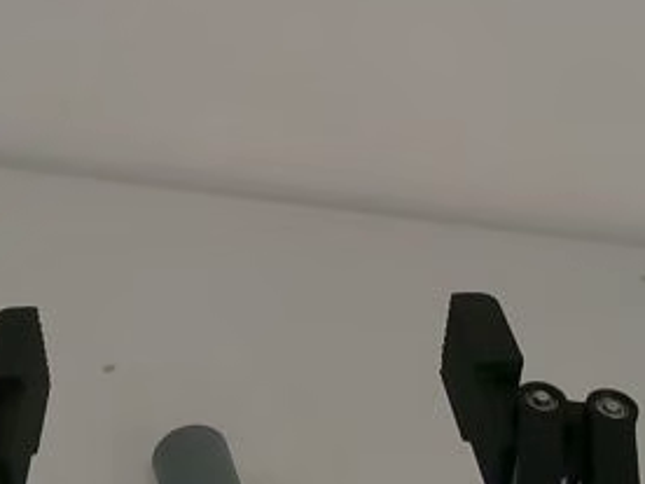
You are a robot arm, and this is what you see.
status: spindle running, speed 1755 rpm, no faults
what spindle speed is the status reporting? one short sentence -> The spindle speed is 1755 rpm.
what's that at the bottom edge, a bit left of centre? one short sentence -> It's a plain grey cylinder, partly cut off by the frame.
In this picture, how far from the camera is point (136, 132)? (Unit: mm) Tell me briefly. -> 478mm.
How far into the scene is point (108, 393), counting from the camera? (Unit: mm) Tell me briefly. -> Around 357mm.
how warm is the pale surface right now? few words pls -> Can't tell from a photo
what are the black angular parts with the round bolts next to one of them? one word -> Gripper
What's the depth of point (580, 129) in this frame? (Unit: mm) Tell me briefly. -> I'd estimate 457mm.
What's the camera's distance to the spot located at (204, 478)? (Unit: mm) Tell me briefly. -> The depth is 288mm.
